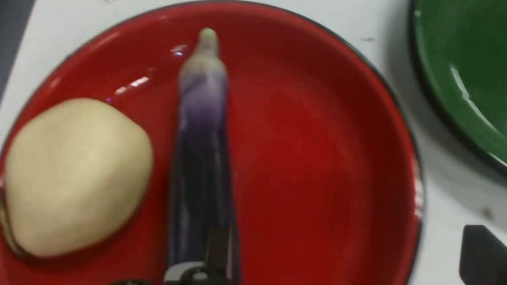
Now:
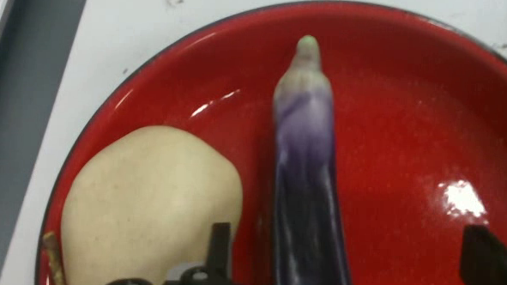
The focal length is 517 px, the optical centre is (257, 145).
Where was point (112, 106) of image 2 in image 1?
[50, 82]
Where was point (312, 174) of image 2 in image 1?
[204, 137]
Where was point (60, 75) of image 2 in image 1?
[13, 58]
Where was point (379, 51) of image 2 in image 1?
[267, 42]
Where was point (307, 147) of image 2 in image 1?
[203, 117]
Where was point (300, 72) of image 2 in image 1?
[200, 57]
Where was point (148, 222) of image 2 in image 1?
[68, 168]
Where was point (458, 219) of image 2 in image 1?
[318, 173]
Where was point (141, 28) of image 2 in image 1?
[82, 20]
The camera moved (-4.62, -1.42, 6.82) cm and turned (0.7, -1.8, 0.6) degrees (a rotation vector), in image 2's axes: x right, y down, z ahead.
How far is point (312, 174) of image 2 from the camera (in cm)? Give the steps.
Match in image 1: (204, 137)
Lens distortion: small
Without the rotation = (204, 137) rotated by (-0.7, 1.8, -0.6) degrees = (220, 144)
Parallax in x = 220 − 312 = -92 px
Pixels from centre = 220 − 257 = -37 px
Depth = (focal length × move right − pixels from centre × move ahead) ÷ parallax = (517 × (-4.62) − (-37) × 6.82) ÷ (-92) = (-2388.54 − (-252.34)) ÷ (-92) = -2136.2 ÷ (-92) = 23.2 cm
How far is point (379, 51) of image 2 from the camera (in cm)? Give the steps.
Match in image 1: (267, 42)
Lens distortion: small
Without the rotation = (267, 42) rotated by (-0.7, 1.8, -0.6) degrees = (282, 48)
Parallax in x = 282 − 379 = -97 px
Pixels from centre = 282 − 257 = 25 px
Depth = (focal length × move right − pixels from centre × move ahead) ÷ parallax = (517 × (-4.62) − 25 × 6.82) ÷ (-97) = (-2388.54 − 170.5) ÷ (-97) = -2559.04 ÷ (-97) = 26.4 cm
